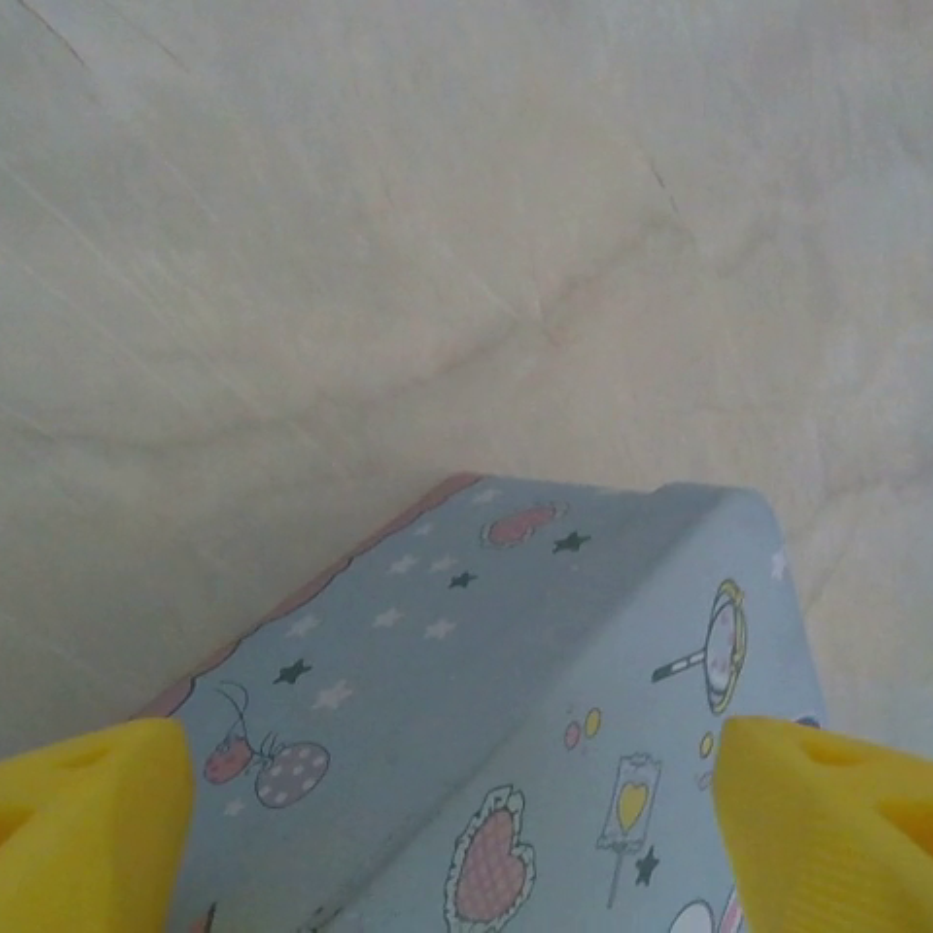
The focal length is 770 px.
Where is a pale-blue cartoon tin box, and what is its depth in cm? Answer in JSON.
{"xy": [463, 737], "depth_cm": 10.1}
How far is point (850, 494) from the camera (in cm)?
32.4
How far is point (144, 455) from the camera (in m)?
0.141
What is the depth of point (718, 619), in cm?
12.7
